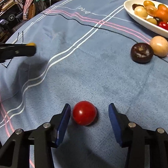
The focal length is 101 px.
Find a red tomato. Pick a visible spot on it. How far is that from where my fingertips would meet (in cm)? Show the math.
Where the fingertips would meet: pixel (90, 108), depth ≈ 12.9 cm
Red tomato: pixel (84, 113), depth ≈ 11.3 cm
Ahead = object depth - fingertip depth = 11.3 - 12.9 = -1.6 cm
Right of the fingertips ≈ -0.7 cm
Down from the fingertips ≈ 0.2 cm
Straight-line distance = √(ahead² + right² + down²) = √((-1.6)² + (-0.7)² + 0.2²) = 1.8 cm
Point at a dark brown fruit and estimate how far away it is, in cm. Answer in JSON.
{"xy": [142, 53], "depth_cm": 14.9}
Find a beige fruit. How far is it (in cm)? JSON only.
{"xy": [159, 46], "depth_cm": 14.5}
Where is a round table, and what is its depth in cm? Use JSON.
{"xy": [107, 75], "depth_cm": 16.1}
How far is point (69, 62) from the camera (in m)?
0.187
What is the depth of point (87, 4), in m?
0.332
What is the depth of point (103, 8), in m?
0.285
